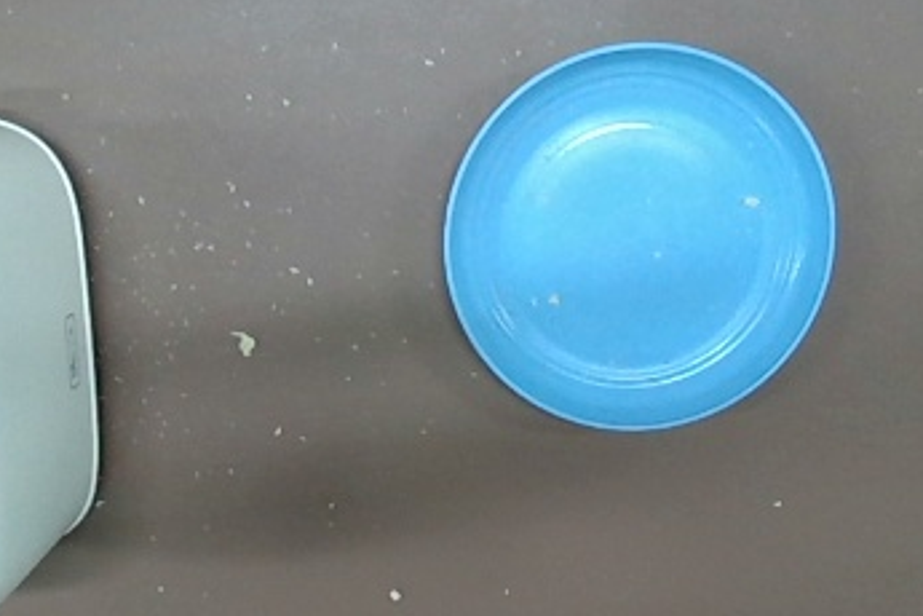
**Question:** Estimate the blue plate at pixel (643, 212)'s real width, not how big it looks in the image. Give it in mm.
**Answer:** 198 millimetres.

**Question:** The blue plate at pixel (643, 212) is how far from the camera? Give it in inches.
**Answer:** 21.3 inches.

